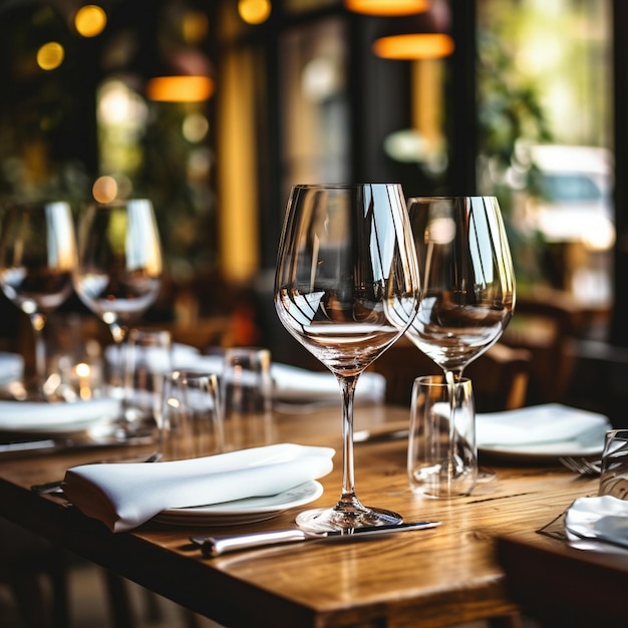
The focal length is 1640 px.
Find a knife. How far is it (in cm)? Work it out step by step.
Location: (296, 537)
Opposite edges: (192, 541), (440, 523)
Span in the image = √((440 - 192)² + (541 - 523)²) = 249 px
Real span ≈ 16.3 cm
Distance from the camera = focal length × real span / span in the image = 1640 × 16.3 / 249 = 107.4 cm
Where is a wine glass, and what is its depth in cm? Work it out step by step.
Location: (347, 301)
Opposite edges: (344, 527), (347, 187)
Span in the image = √((347 - 344)² + (527 - 187)²) = 340 px
Real span ≈ 22.6 cm
Distance from the camera = focal length × real span / span in the image = 1640 × 22.6 / 340 = 109.0 cm
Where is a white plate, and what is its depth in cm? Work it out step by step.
Location: (243, 508)
Opposite edges: (154, 520), (321, 494)
Span in the image = √((321 - 154)² + (520 - 494)²) = 169 px
Real span ≈ 11.6 cm
Distance from the camera = focal length × real span / span in the image = 1640 × 11.6 / 169 = 112.6 cm
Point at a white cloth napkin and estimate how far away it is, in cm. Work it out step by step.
Location: (190, 482)
Opposite edges: (69, 498), (330, 461)
Span in the image = √((330 - 69)² + (498 - 461)²) = 264 px
Real span ≈ 18.6 cm
Distance from the camera = focal length × real span / span in the image = 1640 × 18.6 / 264 = 115.5 cm
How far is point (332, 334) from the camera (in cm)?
109.5
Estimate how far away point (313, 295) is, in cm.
108.3
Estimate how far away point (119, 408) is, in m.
1.590
